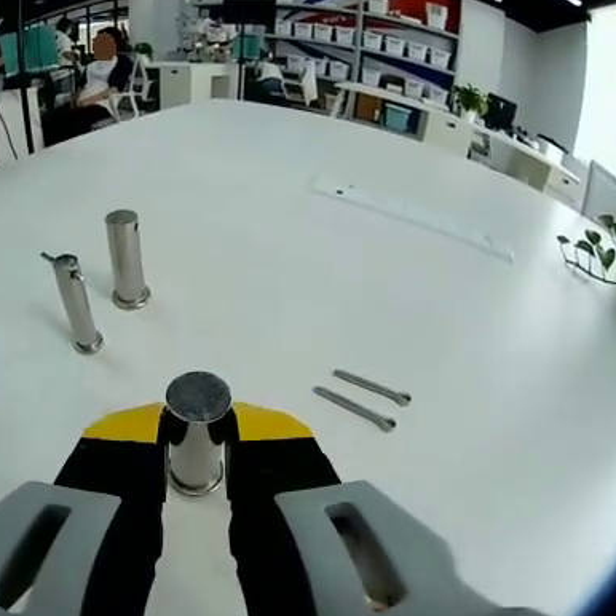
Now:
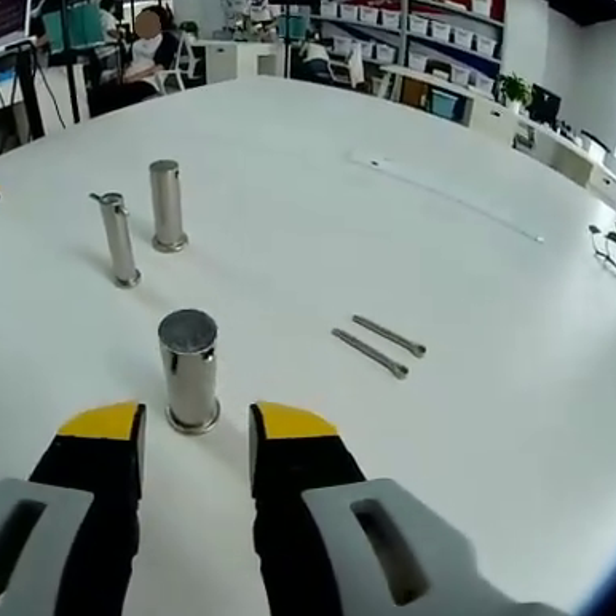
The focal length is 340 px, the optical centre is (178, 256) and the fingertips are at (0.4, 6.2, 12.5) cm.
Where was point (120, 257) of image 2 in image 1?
[79, 321]
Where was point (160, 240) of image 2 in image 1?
[121, 296]
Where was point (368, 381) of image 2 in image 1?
[355, 435]
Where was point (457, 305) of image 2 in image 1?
[436, 343]
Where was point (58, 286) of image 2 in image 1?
[15, 352]
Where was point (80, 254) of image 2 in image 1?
[37, 312]
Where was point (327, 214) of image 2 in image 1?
[296, 254]
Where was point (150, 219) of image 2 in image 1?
[109, 274]
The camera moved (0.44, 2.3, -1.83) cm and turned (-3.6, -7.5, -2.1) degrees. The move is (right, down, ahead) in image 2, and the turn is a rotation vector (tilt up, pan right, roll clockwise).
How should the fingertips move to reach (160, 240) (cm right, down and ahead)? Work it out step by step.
In image 1: (121, 296)
Lens distortion: small
Without the rotation = (121, 296) rotated by (3.6, 7.5, 2.1) degrees = (165, 273)
Disparity in y = 273 − 240 = 33 px
Pixels from centre = 273 − 256 = 17 px
Depth = (focal length × move down − pixels from centre × move ahead) / disparity = (340 × 2.3 − 17 × (-1.83)) / 33 = (782 − (-31.11)) / 33 = 813.11 / 33 = 24.6 cm
Right of the camera = (x − centre x) × depth / focal length = (160 − 178) × 24.6 / 340 = -1.3 cm
Down from the camera = (y − centre y) × depth / focal length = (240 − 256) × 24.6 / 340 = -1.2 cm
Offset = (right, down, depth) − fingertips = (-1.3, -1.2, 24.6) − (0.4, 6.2, 12.5) = (-1.7, -7.4, 12.1) cm
Between the fingers? no
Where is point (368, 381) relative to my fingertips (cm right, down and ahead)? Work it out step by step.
In image 1: (355, 435)
Lens distortion: too large to triangulate
Depth ≈ 15.1 cm
Right of the camera ≈ 10.1 cm
Down from the camera ≈ 6.6 cm
Offset = (right, down, depth) − fingertips = (10.1, 6.6, 15.1) − (0.4, 6.2, 12.5) = (9.7, 0.4, 2.6) cm
Between the fingers? no
